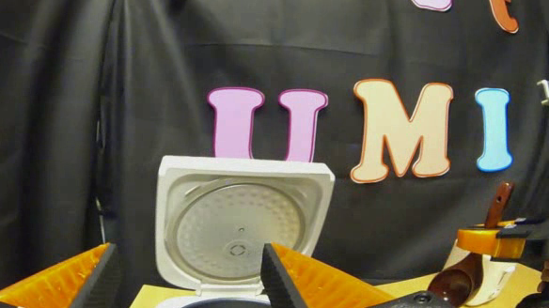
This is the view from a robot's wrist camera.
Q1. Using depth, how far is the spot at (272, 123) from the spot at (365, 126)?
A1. About 9.7 inches.

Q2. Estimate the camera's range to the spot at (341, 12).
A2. About 29.8 inches.

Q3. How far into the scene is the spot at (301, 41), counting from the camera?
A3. About 30.0 inches.

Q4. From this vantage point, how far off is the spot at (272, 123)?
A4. About 30.9 inches.

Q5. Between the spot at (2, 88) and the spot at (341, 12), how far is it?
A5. About 33.5 inches.

